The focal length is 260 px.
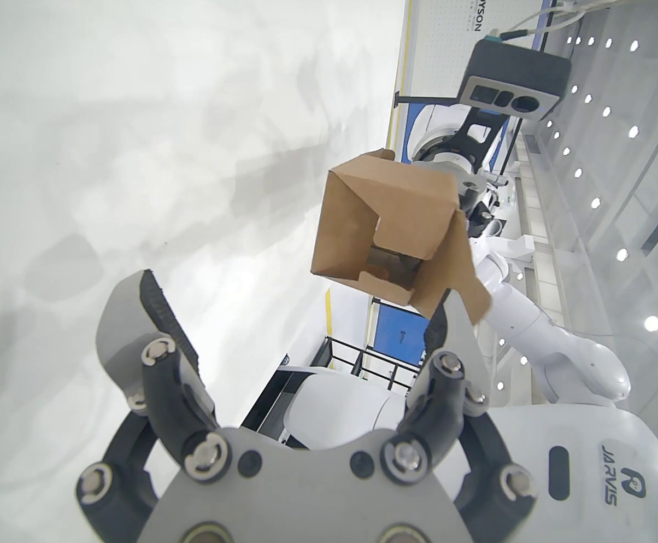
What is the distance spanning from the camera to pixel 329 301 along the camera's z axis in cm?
241.9

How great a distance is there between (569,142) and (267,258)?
7343 millimetres

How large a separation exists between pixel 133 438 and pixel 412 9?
320.1 centimetres

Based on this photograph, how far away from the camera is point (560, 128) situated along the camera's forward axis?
5533 millimetres

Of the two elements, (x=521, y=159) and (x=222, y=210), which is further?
(x=521, y=159)

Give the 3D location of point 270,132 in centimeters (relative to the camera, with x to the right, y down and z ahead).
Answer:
(-5.2, -12.3, 23.0)

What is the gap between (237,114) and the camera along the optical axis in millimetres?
189

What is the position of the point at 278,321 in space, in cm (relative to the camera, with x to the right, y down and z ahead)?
(-7.0, 7.0, 36.4)

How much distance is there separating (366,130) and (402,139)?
8.940 ft

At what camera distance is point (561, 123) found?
5.51 meters

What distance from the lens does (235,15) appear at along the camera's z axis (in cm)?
16.2

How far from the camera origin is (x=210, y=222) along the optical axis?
0.637 ft

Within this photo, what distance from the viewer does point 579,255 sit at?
444.1 cm

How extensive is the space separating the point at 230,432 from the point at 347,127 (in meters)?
0.41

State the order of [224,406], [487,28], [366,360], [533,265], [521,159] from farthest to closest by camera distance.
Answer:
1. [521,159]
2. [533,265]
3. [366,360]
4. [487,28]
5. [224,406]

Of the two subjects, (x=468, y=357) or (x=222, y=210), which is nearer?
(x=468, y=357)

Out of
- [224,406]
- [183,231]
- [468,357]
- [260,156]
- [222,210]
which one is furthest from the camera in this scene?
[224,406]

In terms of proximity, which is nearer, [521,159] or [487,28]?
[487,28]

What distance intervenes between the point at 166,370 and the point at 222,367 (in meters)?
0.21

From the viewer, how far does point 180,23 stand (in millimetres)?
131

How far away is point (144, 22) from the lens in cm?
11.4

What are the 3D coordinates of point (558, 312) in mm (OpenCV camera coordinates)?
(3830, 678, 4415)

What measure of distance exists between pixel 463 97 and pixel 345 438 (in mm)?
506
